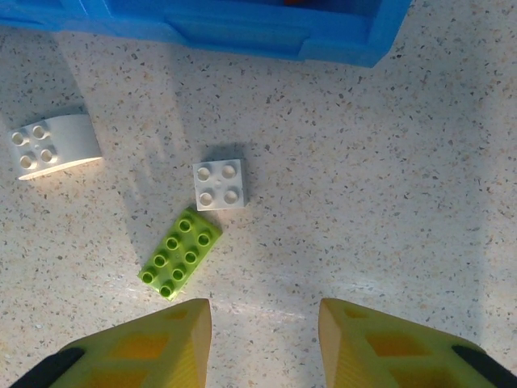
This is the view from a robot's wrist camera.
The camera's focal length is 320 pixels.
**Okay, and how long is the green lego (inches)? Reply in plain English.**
At its longest, the green lego measures roughly 2.5 in.

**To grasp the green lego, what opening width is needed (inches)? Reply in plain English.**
Edge to edge, the green lego spans 1.2 in.

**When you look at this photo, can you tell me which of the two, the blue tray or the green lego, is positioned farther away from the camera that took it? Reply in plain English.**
Of the blue tray and the green lego, the more remote from the camera is the green lego.

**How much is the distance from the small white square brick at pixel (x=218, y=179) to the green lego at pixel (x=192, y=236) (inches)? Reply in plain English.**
Measured in 3D, the distance from the small white square brick at pixel (x=218, y=179) to the green lego at pixel (x=192, y=236) is 1.8 in.

